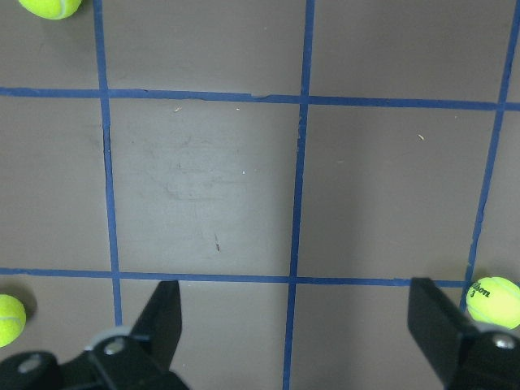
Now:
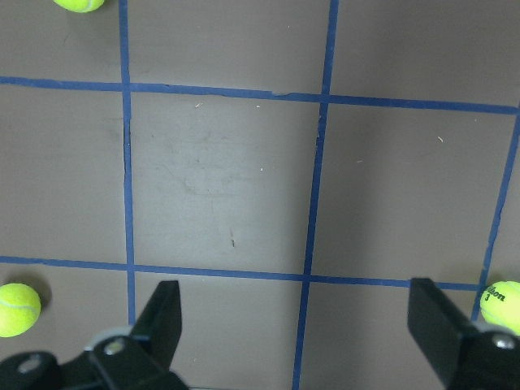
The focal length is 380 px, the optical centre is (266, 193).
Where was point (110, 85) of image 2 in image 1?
[88, 92]
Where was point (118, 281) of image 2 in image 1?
[103, 289]
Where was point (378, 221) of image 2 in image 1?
[362, 221]
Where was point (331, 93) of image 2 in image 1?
[310, 94]
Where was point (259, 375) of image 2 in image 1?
[249, 379]
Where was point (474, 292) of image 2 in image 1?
[461, 288]
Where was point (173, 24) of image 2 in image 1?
[149, 29]
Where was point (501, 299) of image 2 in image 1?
[486, 295]
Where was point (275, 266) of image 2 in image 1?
[260, 269]
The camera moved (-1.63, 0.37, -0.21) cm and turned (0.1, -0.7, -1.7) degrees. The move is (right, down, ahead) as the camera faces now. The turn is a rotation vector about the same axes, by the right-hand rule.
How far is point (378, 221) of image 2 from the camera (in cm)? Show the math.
Match in image 1: (362, 221)
Lens distortion: small
Without the rotation = (362, 221) rotated by (-0.1, 0.7, 1.7) degrees = (366, 225)
Disparity in x = 366 - 378 = -12 px
Pixels from centre = 366 - 266 = 100 px
Depth = (focal length × move right - pixels from centre × move ahead) / disparity = (380 × (-1.63) - 100 × (-0.21)) / (-12) = (-619.4 - (-21)) / (-12) = -598.4 / (-12) = 49.9 cm
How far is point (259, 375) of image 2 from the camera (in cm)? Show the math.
Match in image 1: (249, 379)
Lens distortion: small
Without the rotation = (249, 379) rotated by (-0.1, 0.7, 1.7) degrees = (248, 379)
Disparity in x = 248 - 259 = -11 px
Pixels from centre = 248 - 266 = -18 px
Depth = (focal length × move right - pixels from centre × move ahead) / disparity = (380 × (-1.63) - (-18) × (-0.21)) / (-11) = (-619.4 - 3.78) / (-11) = -623.18 / (-11) = 56.7 cm
